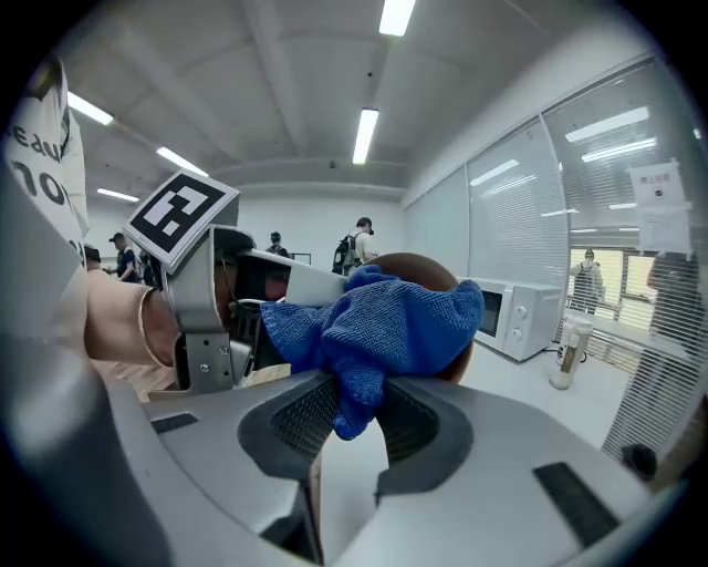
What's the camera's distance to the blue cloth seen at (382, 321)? about 94 millimeters
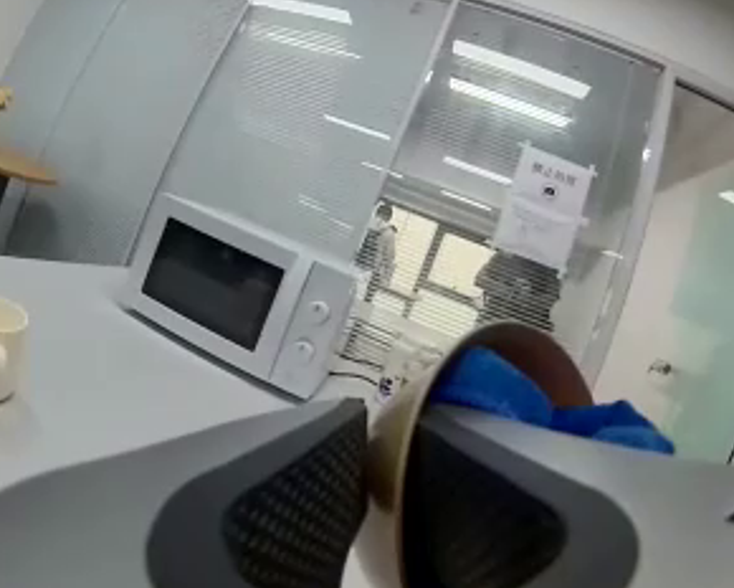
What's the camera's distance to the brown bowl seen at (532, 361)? about 141 millimeters
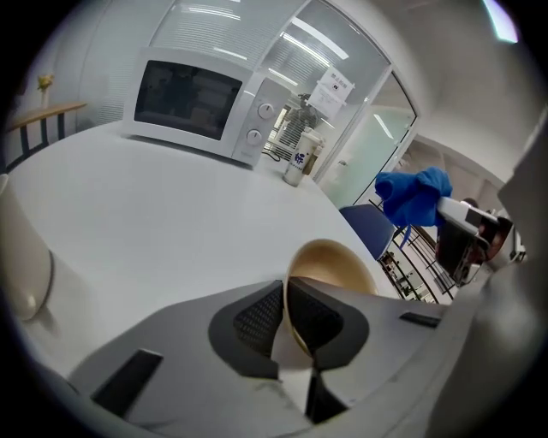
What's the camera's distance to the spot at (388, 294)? about 234 millimeters
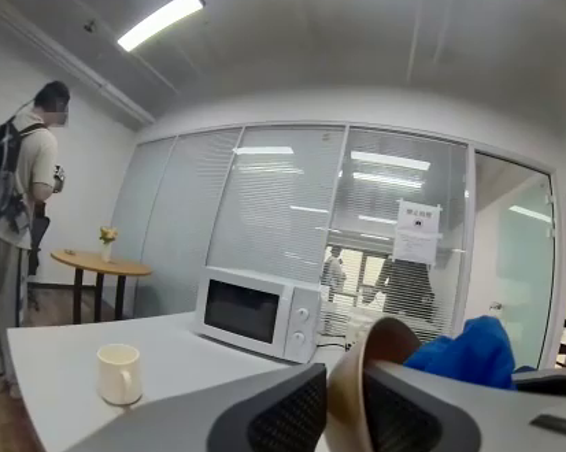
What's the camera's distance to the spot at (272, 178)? about 1841 millimeters
